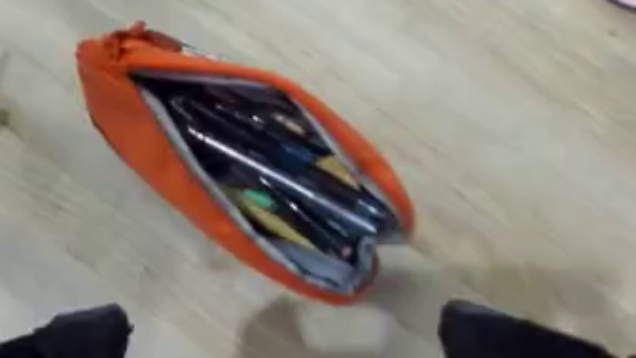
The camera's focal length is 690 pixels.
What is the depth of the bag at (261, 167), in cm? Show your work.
Actual span ~ 20.7 cm
Endpoints: (96, 38), (376, 256)
Span in the image = sqrt((376 - 96)**2 + (256 - 38)**2) = 355 px
Distance from the camera = focal length * actual span / span in the image = 690 * 20.7 / 355 = 40.2 cm
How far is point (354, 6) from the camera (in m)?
0.47
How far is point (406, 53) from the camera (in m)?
0.47
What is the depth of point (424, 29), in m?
0.47
